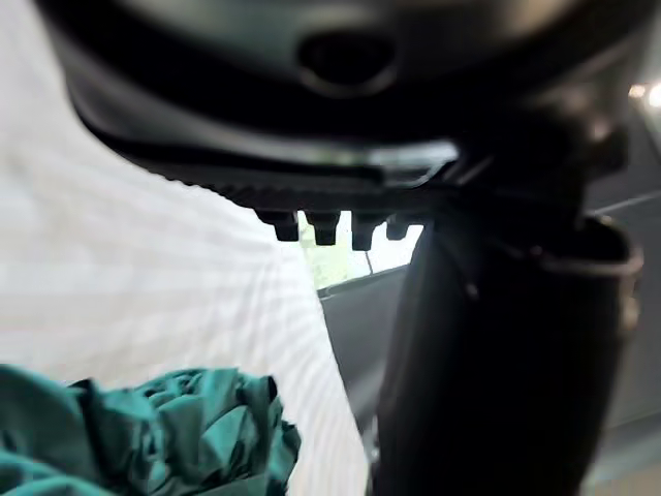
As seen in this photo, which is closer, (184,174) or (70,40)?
(70,40)

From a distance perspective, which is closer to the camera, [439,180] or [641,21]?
[641,21]

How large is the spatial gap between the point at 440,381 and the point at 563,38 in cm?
5.7

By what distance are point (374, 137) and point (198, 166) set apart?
0.034m

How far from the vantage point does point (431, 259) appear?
0.064 m

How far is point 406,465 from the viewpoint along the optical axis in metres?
0.066

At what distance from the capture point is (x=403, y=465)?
0.067 metres

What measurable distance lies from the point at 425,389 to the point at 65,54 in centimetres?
8.1

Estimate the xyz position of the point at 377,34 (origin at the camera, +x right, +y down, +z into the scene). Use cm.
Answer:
(0.5, -3.2, 4.2)

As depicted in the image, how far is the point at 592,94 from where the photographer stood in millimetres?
48

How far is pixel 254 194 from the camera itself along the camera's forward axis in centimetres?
7.2

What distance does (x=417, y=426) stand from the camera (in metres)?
0.064

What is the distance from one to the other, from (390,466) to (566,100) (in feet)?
0.259

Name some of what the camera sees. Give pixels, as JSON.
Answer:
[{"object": "green garment", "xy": [155, 433]}]

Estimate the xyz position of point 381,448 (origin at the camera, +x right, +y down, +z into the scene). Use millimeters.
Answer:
(9, 45, 75)

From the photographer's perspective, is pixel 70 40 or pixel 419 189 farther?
pixel 419 189

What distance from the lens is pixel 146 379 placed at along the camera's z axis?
29.3 centimetres

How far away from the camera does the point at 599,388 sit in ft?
0.143
